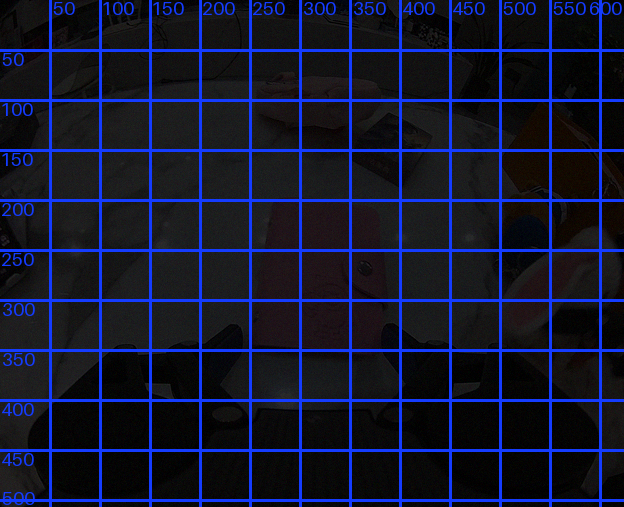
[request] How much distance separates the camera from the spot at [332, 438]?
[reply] 5.3 cm
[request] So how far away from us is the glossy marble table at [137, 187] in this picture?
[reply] 20.6 cm
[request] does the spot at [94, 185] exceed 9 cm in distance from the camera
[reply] Yes
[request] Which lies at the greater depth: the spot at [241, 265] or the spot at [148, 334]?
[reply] The spot at [241, 265]
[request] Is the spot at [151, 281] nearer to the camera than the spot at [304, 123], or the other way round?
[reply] The spot at [151, 281]
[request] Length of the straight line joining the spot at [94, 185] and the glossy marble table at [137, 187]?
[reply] 5.0 cm
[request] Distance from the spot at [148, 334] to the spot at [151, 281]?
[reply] 3.6 cm
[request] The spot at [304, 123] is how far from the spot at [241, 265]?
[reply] 14.1 cm
